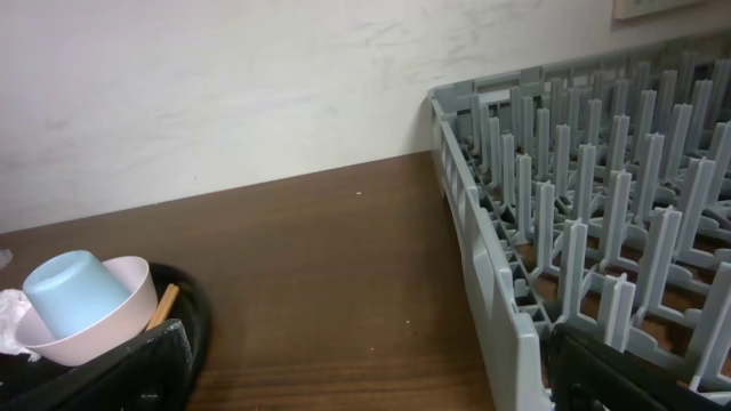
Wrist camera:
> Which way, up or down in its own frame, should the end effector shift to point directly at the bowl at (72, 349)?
It's down.
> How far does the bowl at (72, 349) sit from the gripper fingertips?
Looks like 34.4 centimetres.
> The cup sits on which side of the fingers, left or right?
Looks like left.
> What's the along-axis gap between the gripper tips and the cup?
18.6 centimetres forward.
